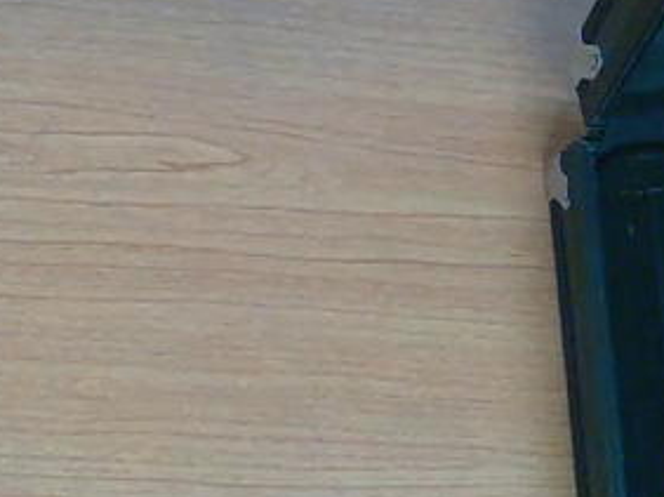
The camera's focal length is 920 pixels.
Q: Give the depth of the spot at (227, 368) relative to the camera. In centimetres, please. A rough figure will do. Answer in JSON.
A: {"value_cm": 33}
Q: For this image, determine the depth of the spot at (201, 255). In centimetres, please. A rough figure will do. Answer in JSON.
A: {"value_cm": 33}
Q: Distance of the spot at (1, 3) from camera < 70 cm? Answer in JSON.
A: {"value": true}
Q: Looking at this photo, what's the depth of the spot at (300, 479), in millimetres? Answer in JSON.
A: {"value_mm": 324}
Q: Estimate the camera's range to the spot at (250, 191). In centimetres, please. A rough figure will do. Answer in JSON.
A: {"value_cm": 34}
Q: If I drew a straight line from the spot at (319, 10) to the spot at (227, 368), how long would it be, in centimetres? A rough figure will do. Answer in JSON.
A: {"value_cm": 14}
